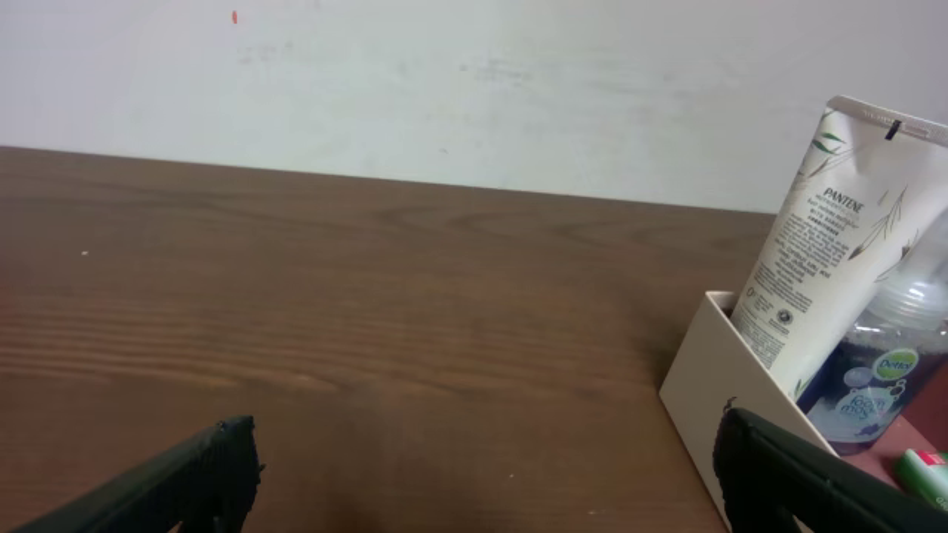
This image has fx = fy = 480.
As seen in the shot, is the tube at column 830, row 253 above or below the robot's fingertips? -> above
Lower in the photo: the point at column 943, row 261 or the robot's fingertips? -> the robot's fingertips
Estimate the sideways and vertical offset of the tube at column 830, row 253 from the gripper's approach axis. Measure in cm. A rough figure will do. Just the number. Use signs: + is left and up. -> [-17, -2]
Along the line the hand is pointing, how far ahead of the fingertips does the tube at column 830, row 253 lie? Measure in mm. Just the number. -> 135
